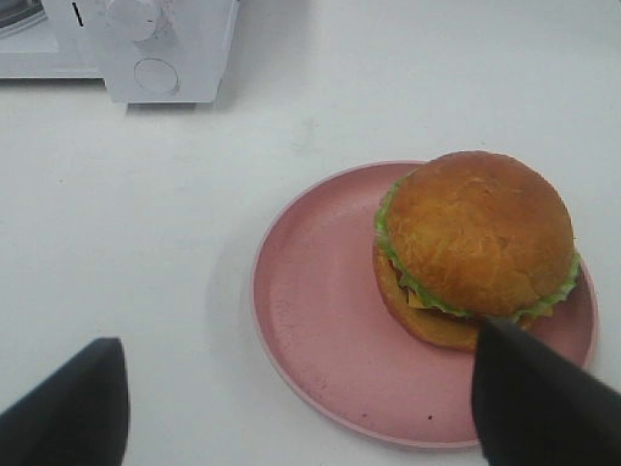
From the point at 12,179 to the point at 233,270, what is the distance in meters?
0.21

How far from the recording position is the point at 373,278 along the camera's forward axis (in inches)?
16.74

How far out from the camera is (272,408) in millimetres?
374

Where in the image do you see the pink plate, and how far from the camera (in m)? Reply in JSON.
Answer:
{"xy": [315, 310], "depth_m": 0.411}

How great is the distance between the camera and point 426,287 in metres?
0.34

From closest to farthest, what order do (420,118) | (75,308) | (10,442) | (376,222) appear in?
(10,442)
(376,222)
(75,308)
(420,118)

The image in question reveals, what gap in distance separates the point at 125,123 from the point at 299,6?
23.5 cm

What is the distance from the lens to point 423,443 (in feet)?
1.12

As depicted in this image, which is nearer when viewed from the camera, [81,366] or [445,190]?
[81,366]

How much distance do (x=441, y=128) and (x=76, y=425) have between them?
46.7 cm

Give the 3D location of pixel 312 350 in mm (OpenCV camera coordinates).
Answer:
(1, 75, 393)

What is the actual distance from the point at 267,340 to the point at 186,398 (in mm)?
61

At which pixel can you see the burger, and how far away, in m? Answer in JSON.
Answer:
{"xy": [473, 249], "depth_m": 0.327}

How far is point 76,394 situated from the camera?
0.09 meters

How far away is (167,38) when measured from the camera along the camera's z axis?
0.47 meters

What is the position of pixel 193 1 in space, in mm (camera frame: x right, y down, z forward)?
(-87, -172, 447)

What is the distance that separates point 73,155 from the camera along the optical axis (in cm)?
51.3

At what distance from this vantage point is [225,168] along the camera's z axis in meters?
0.50

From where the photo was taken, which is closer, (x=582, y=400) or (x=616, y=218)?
(x=582, y=400)
